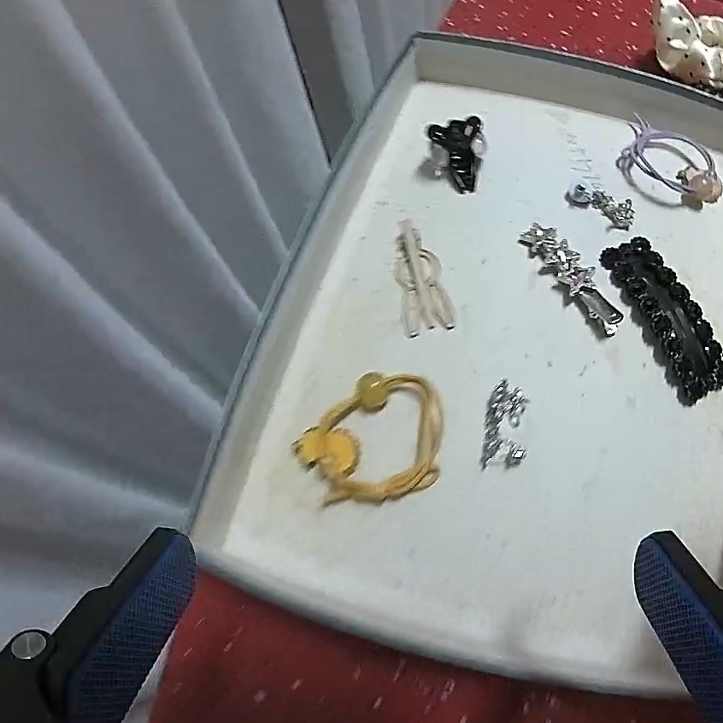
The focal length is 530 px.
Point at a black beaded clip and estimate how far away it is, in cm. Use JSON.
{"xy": [665, 319], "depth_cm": 21.4}
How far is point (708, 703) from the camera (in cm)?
7.0
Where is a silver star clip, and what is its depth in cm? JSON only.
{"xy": [570, 276], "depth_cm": 22.6}
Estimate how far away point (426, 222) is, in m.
0.25
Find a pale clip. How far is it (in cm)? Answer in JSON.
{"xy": [420, 292], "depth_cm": 23.2}
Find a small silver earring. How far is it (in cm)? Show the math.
Location: (500, 411)
Endpoints: (502, 464), (510, 385)
Size in pixels = √((510 - 502)² + (464 - 385)²) = 79 px
Real size ≈ 3.3 cm
Depth = focal length × real size / size in pixels = 530 × 3.3 / 79 = 22.1 cm
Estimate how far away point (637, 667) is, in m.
0.17
